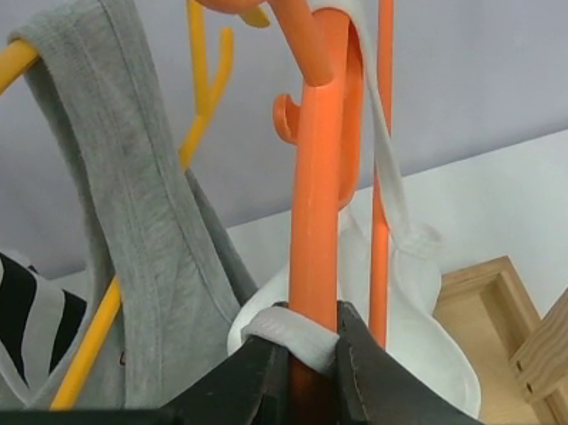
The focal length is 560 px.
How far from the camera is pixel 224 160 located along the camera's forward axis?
2.012 feet

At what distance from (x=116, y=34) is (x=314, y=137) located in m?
0.099

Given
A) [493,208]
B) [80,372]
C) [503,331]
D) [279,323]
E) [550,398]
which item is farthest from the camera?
[493,208]

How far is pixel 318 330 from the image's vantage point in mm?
111

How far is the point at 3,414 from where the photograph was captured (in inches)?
1.37

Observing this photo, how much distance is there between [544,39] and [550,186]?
0.183 metres

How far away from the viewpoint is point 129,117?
196mm

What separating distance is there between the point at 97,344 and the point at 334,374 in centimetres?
12.3

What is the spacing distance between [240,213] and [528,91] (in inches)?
14.78

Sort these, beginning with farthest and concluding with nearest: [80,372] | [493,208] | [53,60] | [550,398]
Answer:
[493,208], [550,398], [80,372], [53,60]

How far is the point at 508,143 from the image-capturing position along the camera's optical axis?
0.727 metres

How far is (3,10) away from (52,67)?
0.317m

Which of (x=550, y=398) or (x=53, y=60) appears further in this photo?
(x=550, y=398)

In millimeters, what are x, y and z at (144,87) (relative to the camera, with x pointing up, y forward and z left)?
(44, 202, 49)

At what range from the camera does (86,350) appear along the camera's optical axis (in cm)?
20.0

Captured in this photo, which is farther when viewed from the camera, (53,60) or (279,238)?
(279,238)

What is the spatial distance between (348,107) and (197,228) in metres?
0.119

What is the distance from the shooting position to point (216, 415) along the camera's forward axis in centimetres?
7.5

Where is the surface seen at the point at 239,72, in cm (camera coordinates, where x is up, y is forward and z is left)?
(12.8, 52.3, 4.1)

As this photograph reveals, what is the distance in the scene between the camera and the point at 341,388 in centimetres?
8.9

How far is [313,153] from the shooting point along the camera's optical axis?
0.122 m

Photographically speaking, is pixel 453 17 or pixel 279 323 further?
pixel 453 17

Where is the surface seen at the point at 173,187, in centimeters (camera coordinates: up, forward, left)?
(1.0, 22.2, 4.3)
